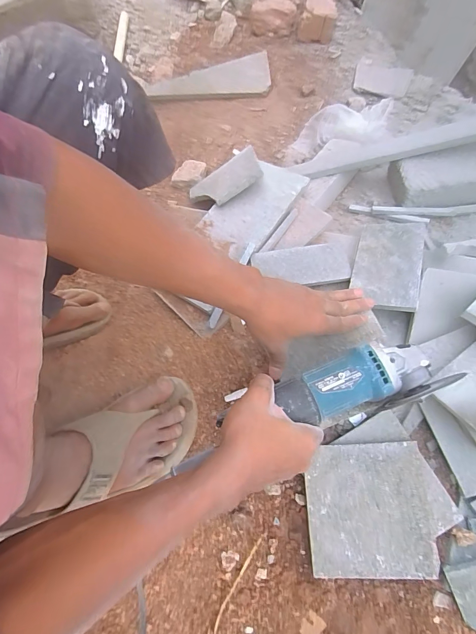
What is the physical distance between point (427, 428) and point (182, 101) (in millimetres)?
832

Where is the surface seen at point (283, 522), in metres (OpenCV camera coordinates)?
(0.061, 0.273, 0.461)

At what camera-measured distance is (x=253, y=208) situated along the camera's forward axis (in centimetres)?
60.5

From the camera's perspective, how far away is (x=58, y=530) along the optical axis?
0.896ft

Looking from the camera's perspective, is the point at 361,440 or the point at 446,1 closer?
the point at 361,440

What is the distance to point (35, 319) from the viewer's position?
168mm

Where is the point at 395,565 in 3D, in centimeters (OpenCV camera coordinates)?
(18.9, 29.7, 41.5)

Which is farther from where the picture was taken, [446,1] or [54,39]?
[446,1]

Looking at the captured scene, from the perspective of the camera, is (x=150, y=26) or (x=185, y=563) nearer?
(x=185, y=563)

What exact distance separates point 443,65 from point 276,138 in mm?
1064

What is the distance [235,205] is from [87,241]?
38.5 cm

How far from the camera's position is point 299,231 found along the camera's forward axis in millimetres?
588

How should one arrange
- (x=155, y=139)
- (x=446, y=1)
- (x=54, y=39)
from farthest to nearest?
(x=446, y=1)
(x=155, y=139)
(x=54, y=39)

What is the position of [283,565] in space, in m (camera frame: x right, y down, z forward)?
(0.057, 0.313, 0.437)

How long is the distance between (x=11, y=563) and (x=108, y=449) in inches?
6.61

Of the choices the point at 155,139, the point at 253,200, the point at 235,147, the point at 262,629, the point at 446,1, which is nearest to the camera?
the point at 155,139

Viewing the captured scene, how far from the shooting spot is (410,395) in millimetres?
398

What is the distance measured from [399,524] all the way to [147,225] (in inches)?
17.85

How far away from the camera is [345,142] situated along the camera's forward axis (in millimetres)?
668

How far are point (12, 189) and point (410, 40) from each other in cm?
173.6

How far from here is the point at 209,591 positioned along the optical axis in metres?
0.435

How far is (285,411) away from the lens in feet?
1.188

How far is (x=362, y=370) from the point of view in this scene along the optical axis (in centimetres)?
37.8
